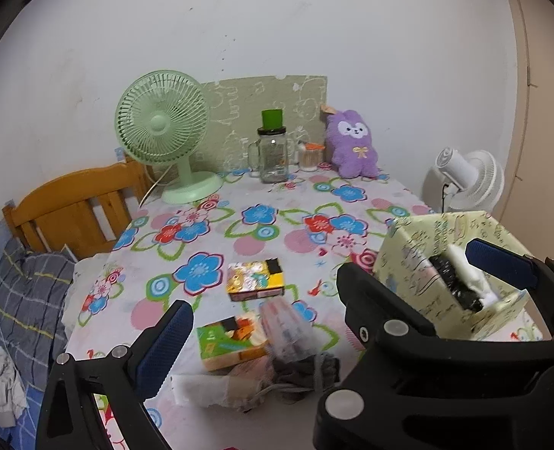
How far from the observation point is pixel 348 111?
0.638 meters

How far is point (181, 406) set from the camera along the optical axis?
17.1 centimetres

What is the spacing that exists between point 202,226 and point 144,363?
15.97 inches

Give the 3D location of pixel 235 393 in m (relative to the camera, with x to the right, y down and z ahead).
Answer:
(-0.040, 0.152, 0.171)

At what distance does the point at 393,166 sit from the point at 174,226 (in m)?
0.750

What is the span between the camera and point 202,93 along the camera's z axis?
0.409 metres

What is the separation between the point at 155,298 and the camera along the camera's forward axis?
0.299 metres

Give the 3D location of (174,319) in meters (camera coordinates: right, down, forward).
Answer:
(-0.046, 0.041, 0.090)

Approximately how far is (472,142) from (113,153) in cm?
142.4

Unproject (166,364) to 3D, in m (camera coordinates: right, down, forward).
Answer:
(-0.047, 0.056, 0.076)

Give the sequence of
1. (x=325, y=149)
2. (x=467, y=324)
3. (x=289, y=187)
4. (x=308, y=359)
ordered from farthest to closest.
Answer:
(x=325, y=149), (x=289, y=187), (x=308, y=359), (x=467, y=324)

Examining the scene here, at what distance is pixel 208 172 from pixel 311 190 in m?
0.309

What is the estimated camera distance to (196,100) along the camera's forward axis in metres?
0.410

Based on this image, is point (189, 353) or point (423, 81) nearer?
point (189, 353)

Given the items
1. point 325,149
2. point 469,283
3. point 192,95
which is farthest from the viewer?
point 325,149

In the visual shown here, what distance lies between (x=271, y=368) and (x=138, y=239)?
1.251ft

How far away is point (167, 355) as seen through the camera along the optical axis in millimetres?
80

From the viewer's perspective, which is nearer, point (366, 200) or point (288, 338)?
point (288, 338)

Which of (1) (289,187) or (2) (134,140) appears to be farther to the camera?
(1) (289,187)

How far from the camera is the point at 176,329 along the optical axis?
90mm

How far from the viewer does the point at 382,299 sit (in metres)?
0.071

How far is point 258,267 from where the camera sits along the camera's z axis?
312mm

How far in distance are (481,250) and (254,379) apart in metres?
0.214
